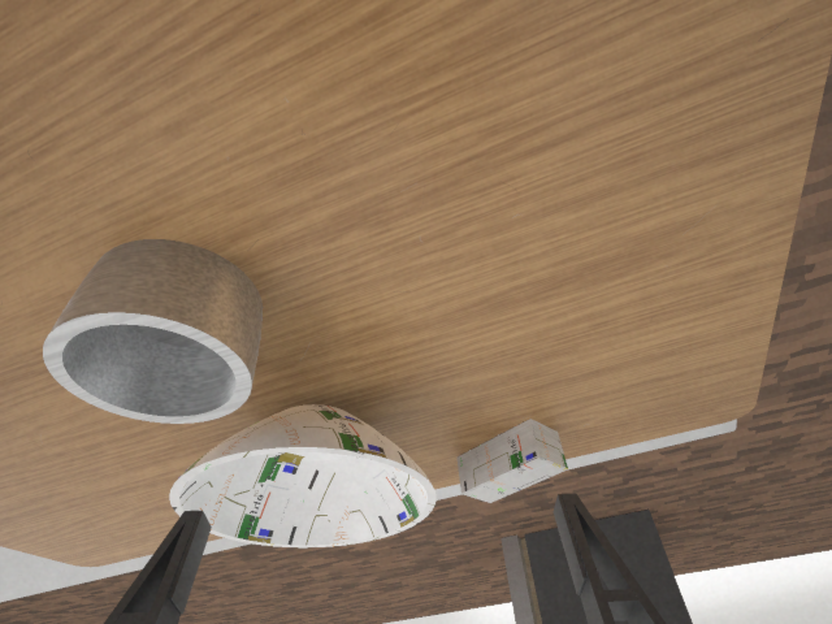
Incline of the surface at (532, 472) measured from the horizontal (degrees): 0
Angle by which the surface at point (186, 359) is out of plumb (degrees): 4
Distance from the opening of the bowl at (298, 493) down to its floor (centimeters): 3.4
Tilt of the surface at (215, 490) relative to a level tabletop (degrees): 51
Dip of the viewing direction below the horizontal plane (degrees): 42
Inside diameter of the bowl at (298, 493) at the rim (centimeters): 10.8
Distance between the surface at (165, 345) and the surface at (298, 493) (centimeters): 11.6
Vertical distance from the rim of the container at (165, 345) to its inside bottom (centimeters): 3.0
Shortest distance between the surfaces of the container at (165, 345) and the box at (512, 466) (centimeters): 14.2
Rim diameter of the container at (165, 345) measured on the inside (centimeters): 4.9
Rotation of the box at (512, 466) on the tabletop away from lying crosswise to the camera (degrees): 48
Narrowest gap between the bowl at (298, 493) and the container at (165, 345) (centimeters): 1.5
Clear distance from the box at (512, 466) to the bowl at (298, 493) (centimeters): 3.3
